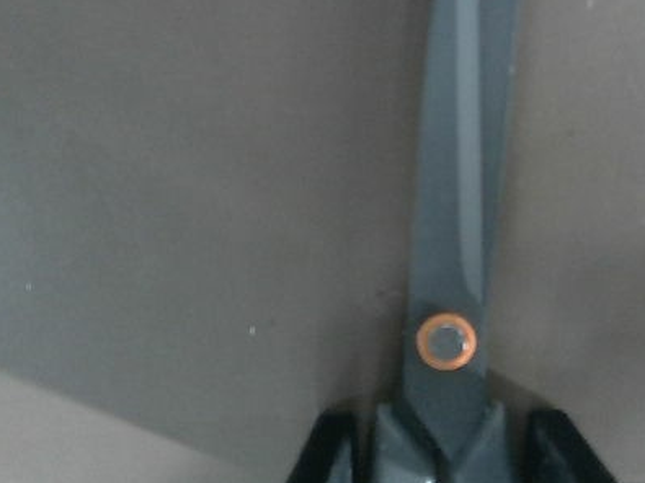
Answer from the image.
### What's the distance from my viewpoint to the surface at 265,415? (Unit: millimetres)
About 148 mm from the camera.

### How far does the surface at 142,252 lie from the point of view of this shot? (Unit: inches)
5.6 in or so.

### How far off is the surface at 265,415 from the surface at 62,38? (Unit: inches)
Estimated: 3.0 in.

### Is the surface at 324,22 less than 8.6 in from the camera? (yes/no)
Yes.

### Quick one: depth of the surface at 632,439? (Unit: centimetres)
Looks like 14.4 cm.

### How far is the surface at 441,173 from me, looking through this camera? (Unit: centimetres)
13.0 cm from the camera.

